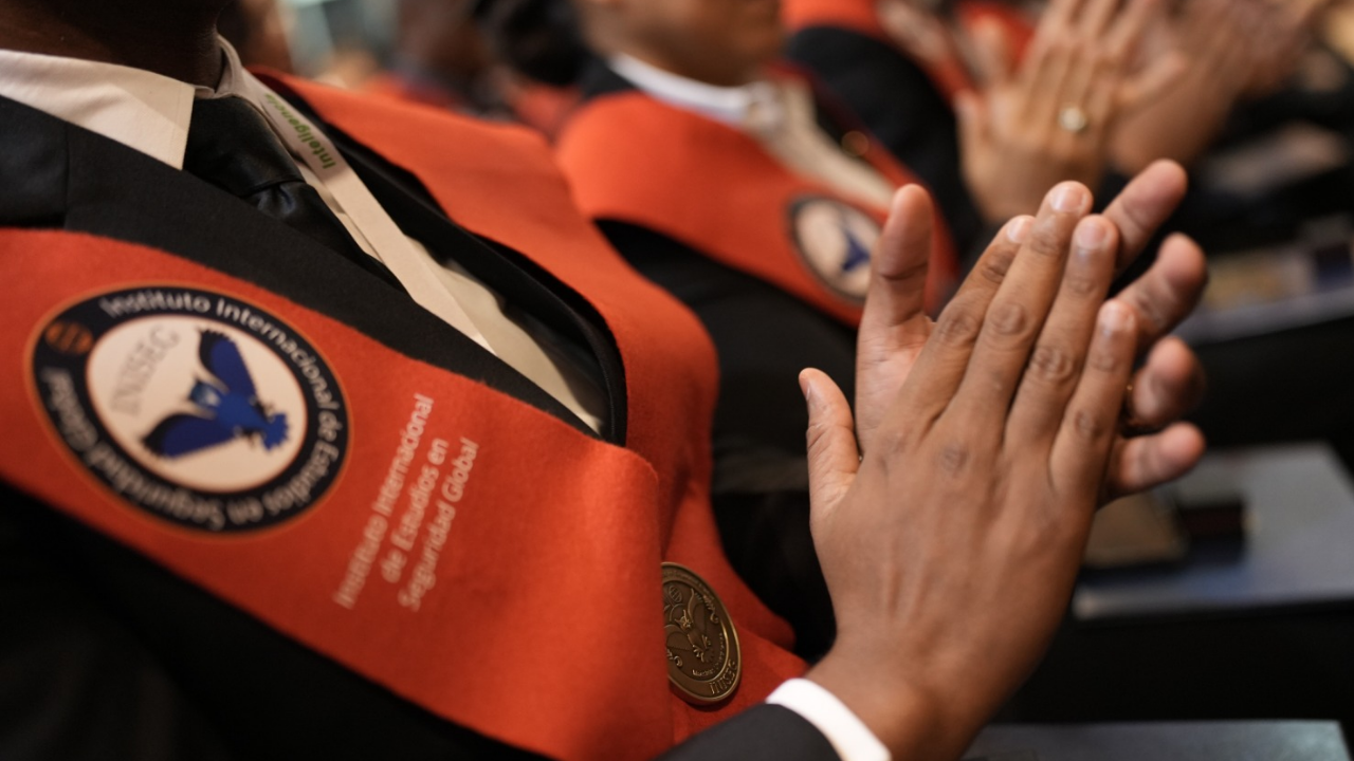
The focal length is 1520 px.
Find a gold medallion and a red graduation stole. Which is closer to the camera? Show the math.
Gold medallion: at (699, 638), depth: about 63.9 cm
Red graduation stole: at (734, 201), depth: about 99.4 cm
Comparison: 63.9 < 99.4
Closer to the camera: gold medallion
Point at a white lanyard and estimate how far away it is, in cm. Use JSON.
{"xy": [362, 208], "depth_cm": 68.8}
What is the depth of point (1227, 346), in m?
1.22
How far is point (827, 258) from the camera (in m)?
1.00
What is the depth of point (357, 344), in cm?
59.2
